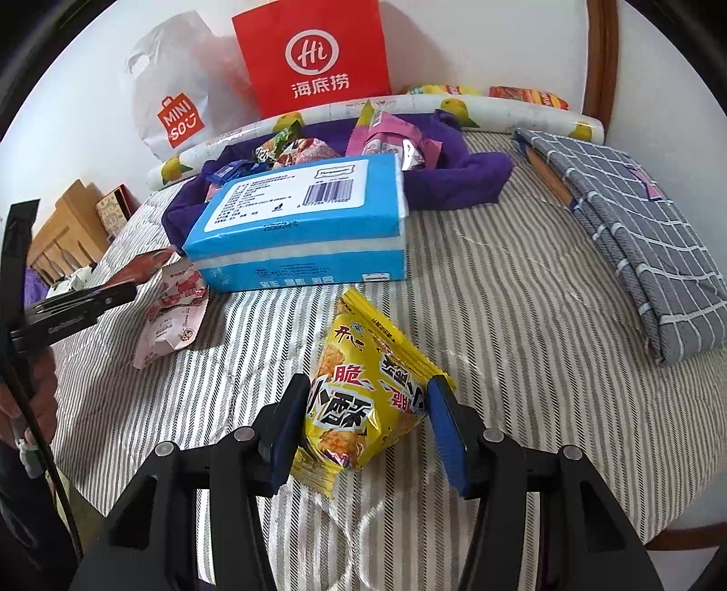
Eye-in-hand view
How far into the scene is the spot at pixel (341, 162), counting from the camera? Tell me briefly.
=> Estimated at 188 millimetres.
The spot at pixel (139, 228) is how far from the camera? Tell me briefly.
=> 338 millimetres.
depth from camera for the spot at pixel (488, 232)
Tell me briefly.
=> About 212 millimetres from the camera.
Please identify which of the spot at pixel (380, 191) and the spot at pixel (559, 232) is nearest the camera. Tell me briefly.
=> That would be the spot at pixel (380, 191).
What is the Euclidean distance between the spot at pixel (380, 191) and the spot at pixel (139, 228)? Tell me briefly.
=> Best guess: 438 millimetres.
Quick one: depth of the spot at pixel (391, 480)? Tell me briefly.
=> Roughly 119 millimetres.
At what distance from the camera does the spot at pixel (591, 316) appear? Tell me briefly.
=> It's roughly 152 millimetres from the lens.
Using depth, how far is the spot at pixel (488, 232) from the spot at pixel (591, 316)? Tell me briefly.
=> Looks like 108 millimetres.
